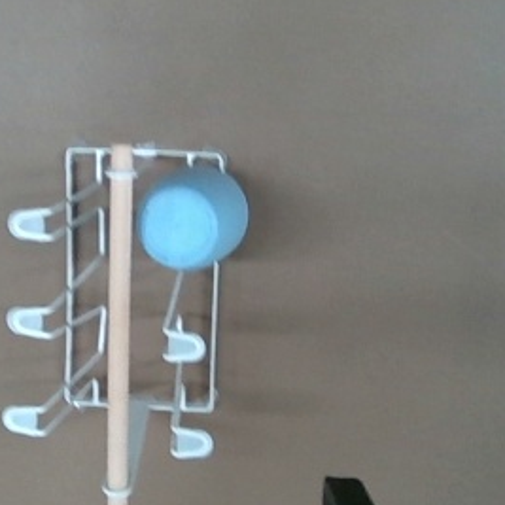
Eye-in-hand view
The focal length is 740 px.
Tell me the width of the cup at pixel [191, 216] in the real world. 6.6 centimeters.
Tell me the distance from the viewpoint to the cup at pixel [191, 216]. 46.9 centimeters.
